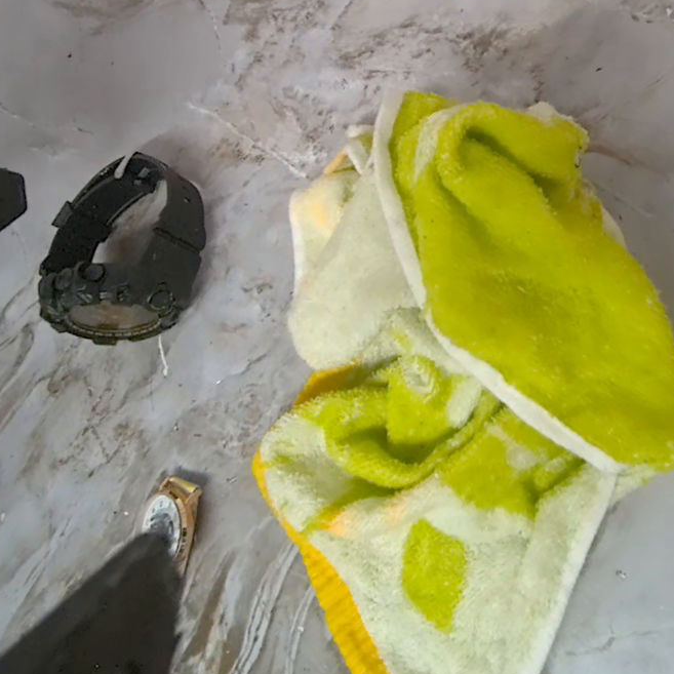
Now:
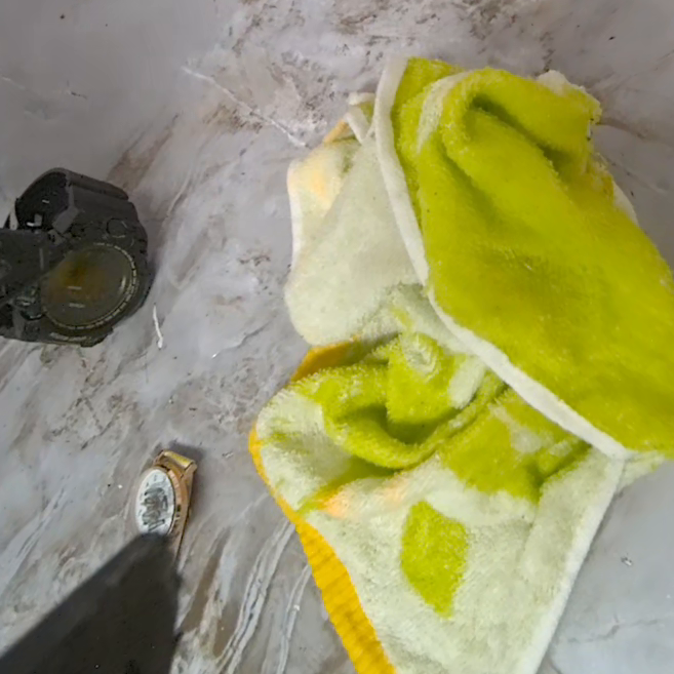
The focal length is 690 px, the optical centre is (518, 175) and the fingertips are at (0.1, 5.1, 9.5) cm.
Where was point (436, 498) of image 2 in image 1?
[435, 516]
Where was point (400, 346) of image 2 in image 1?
[399, 368]
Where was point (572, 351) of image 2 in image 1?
[564, 369]
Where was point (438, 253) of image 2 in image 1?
[435, 278]
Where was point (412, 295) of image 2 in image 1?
[411, 319]
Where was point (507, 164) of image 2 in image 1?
[499, 192]
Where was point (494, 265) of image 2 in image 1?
[489, 288]
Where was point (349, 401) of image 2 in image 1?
[350, 423]
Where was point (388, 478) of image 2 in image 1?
[389, 497]
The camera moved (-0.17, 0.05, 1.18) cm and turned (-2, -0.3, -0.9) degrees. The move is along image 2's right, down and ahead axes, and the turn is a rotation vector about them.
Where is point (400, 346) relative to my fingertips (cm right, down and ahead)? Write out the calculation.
Same point in image 1: (399, 368)
Lens distortion: small
With the camera's turn undone = (399, 368) rotated by (2, 0.3, 0.9) degrees = (401, 340)
Disparity in y = 340 - 346 = -6 px, too small to triangulate
Depth ~ 24.8 cm
Right of the camera ~ -4.2 cm
Down from the camera ~ 5.7 cm
From the fingertips = (right, down, depth) - fingertips = (-4.2, 5.7, 24.8) - (0.1, 5.1, 9.5) = (-4.3, 0.6, 15.3) cm
Between the fingers? no
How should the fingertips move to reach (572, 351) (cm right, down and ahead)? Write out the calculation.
Same point in image 1: (564, 369)
Lens distortion: small
With the camera's turn undone = (564, 369) rotated by (2, 0.3, 0.9) degrees = (564, 344)
Disparity in x = 564 - 572 = -8 px, too small to triangulate
Depth ~ 21.3 cm
Right of the camera ~ 1.7 cm
Down from the camera ~ 5.1 cm
From the fingertips = (right, down, depth) - fingertips = (1.7, 5.1, 21.3) - (0.1, 5.1, 9.5) = (1.6, 0.0, 11.8) cm
Between the fingers? no
